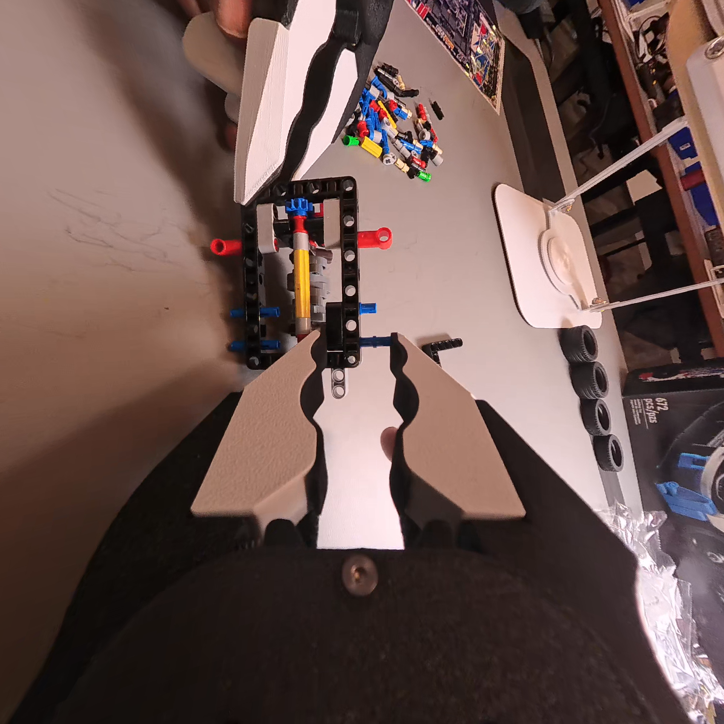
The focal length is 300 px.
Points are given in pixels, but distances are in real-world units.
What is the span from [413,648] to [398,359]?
0.306 ft

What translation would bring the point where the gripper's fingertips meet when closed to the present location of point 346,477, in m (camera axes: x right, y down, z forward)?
(-0.009, 0.081, 0.023)

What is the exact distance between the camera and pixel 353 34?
0.155m

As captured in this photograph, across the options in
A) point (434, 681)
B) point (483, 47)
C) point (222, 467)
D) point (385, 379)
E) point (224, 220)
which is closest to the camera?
point (434, 681)

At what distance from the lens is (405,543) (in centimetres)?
18.8

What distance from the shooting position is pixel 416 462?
2.87 inches

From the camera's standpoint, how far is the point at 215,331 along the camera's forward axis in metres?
0.151

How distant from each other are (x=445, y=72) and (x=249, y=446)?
0.431 meters

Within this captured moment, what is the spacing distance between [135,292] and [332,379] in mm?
97

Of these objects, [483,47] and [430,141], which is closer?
[430,141]

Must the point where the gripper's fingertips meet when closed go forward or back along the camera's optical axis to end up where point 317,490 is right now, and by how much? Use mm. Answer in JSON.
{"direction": "back", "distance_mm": 78}

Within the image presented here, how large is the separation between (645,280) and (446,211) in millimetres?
1925

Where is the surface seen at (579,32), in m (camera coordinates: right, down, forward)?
(1.023, -1.547, 1.426)

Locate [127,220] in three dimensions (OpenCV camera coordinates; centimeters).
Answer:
(-10.7, -6.4, 13.9)

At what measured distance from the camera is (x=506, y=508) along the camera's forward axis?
0.208 feet

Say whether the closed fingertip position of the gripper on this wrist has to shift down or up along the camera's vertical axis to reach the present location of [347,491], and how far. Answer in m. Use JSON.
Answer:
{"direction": "down", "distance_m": 0.088}

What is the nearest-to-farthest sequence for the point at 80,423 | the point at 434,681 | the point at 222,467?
the point at 434,681 < the point at 222,467 < the point at 80,423

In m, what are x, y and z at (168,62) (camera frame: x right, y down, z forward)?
(-0.103, -0.161, 0.163)

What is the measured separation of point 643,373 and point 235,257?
1.860 ft

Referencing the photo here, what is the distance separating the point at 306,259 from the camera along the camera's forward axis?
14.5 cm

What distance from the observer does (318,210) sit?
0.538 ft

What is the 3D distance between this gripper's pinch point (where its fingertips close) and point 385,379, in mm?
60

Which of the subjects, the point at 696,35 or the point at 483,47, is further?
the point at 483,47

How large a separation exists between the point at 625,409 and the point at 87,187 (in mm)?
596

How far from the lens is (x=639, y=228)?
1610mm

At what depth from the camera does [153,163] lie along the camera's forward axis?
0.489ft

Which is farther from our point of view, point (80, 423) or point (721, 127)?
point (721, 127)
